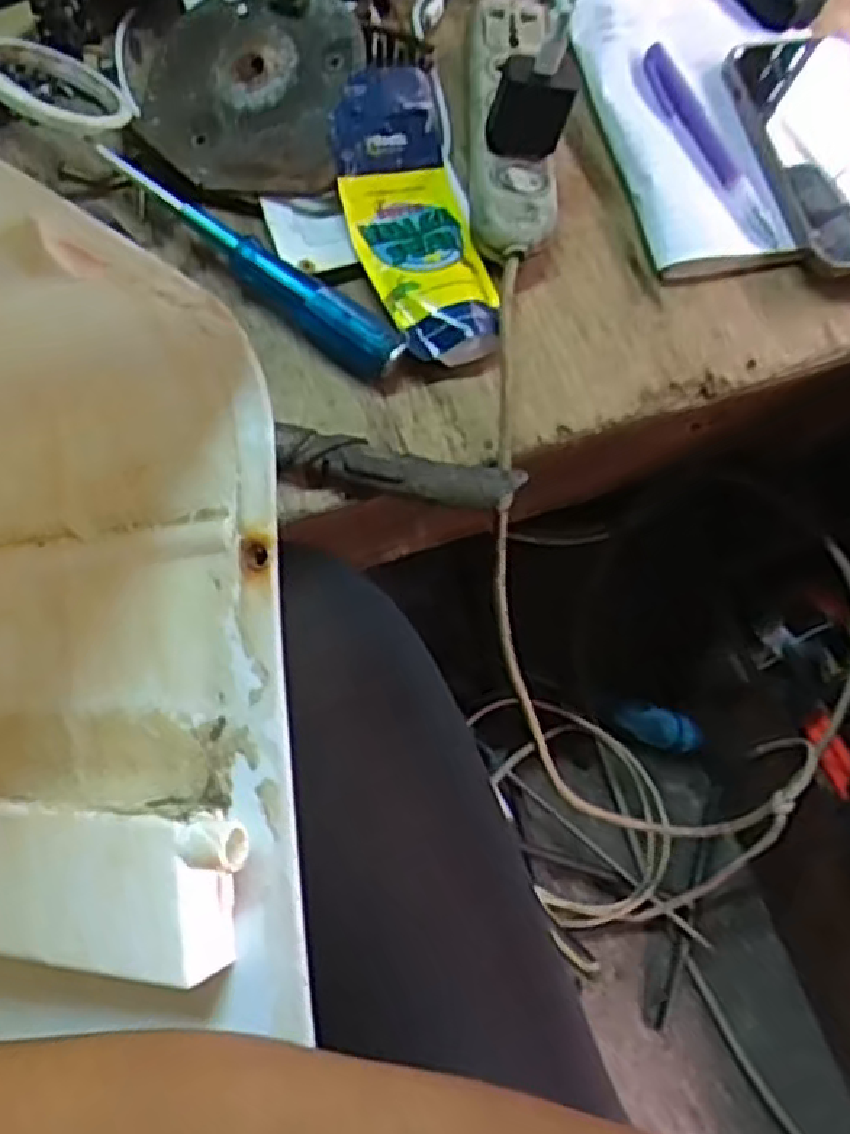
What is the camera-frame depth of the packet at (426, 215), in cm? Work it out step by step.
Edges: (367, 66), (455, 368)
Physical size across the line of sight: about 16.7 cm
Size in the image = sqrt((455 - 367)^2 + (368 - 66)^2) = 315 px
Focal length: about 940 px
Distance = focal length * physical size / size in the image = 940 * 16.7 / 315 = 49.8 cm
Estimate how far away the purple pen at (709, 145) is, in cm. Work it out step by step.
Edges: (645, 54), (771, 248)
Physical size across the line of sight: about 12.9 cm
Size in the image = sqrt((771 - 645)^2 + (248 - 54)^2) = 231 px
Distance = focal length * physical size / size in the image = 940 * 12.9 / 231 = 52.5 cm
